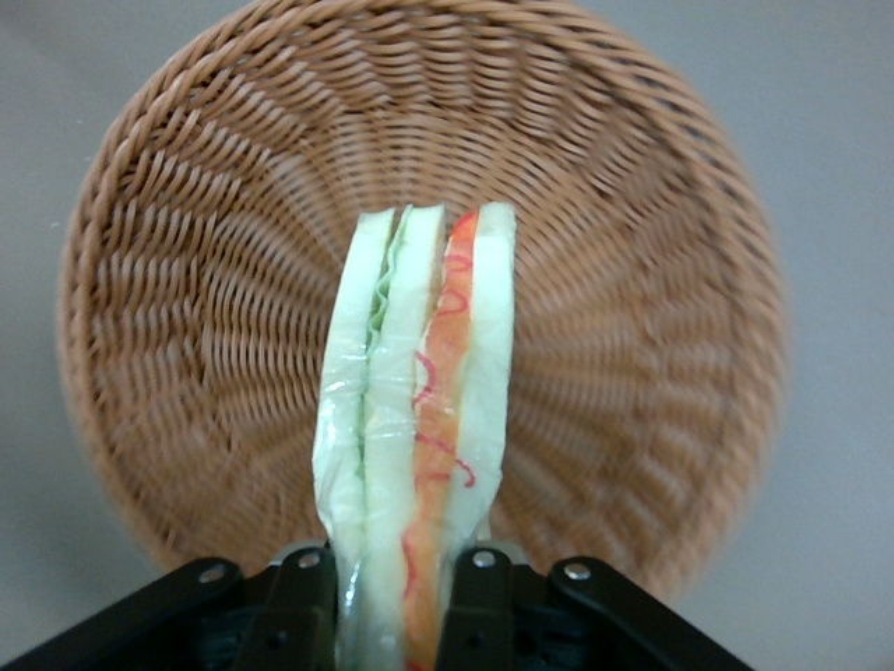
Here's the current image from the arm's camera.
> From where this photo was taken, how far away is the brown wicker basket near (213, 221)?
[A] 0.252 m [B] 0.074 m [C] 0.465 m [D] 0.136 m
A
